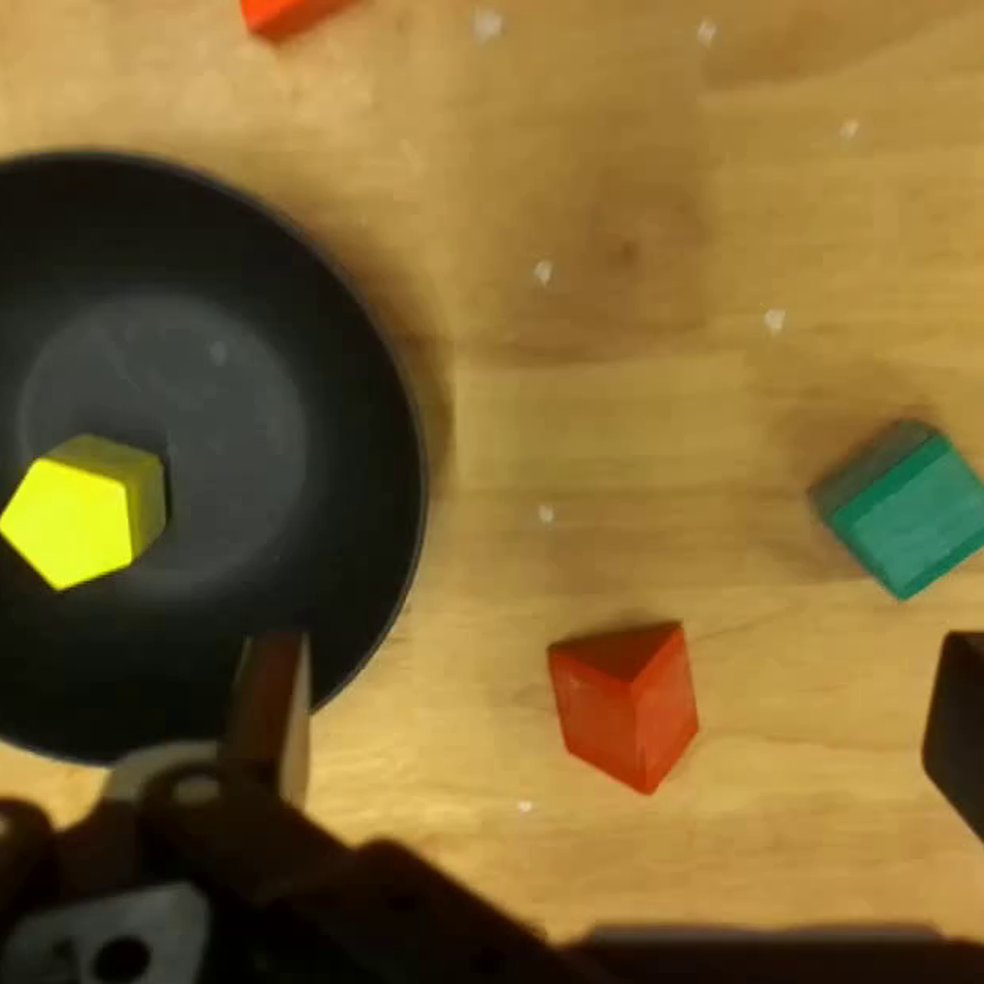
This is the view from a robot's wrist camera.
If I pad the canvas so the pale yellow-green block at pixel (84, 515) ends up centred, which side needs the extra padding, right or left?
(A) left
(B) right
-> A
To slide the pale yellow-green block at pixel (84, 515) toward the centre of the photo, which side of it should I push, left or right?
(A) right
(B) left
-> B
